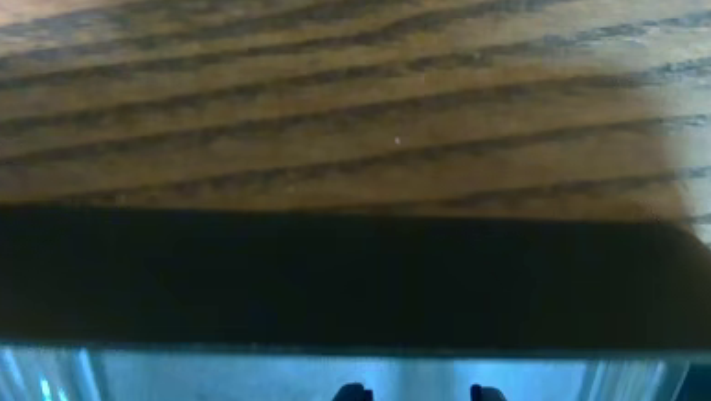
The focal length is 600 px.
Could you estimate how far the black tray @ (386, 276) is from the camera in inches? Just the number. 3.5
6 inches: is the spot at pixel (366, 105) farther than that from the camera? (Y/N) N.
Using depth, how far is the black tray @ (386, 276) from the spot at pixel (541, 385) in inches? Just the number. 2.2
